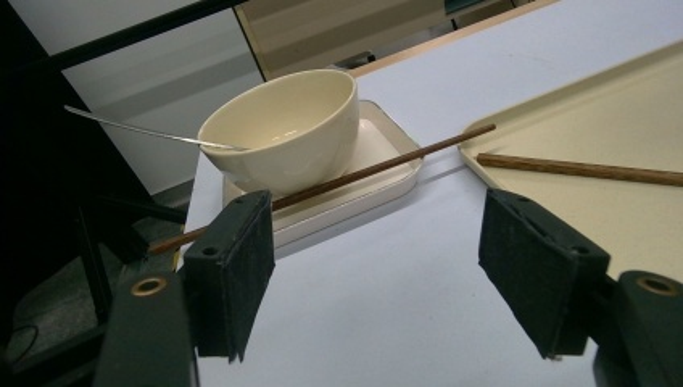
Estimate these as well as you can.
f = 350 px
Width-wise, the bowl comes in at 103 mm.
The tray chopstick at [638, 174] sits 192 mm from the camera.
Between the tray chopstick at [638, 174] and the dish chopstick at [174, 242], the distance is 283 mm.
